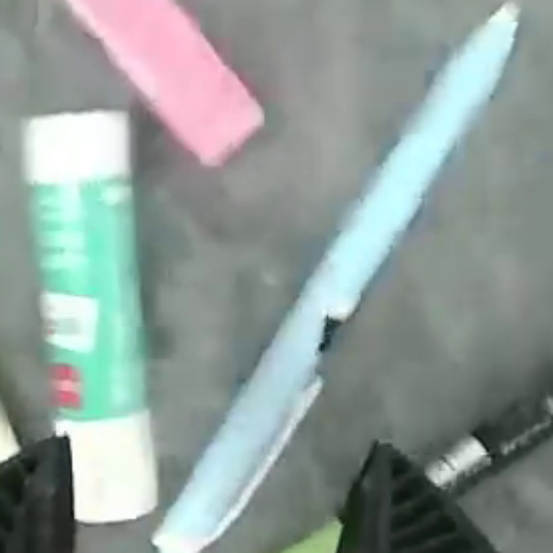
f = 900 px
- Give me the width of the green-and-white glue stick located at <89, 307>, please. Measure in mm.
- approx. 21 millimeters
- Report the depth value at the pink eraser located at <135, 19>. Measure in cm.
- approx. 18.2 centimeters
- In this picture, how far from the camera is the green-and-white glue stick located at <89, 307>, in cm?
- approx. 18.2 centimeters
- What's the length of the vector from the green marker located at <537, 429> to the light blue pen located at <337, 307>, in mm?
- approx. 54 millimeters
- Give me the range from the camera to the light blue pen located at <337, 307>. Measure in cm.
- approx. 19.8 centimeters
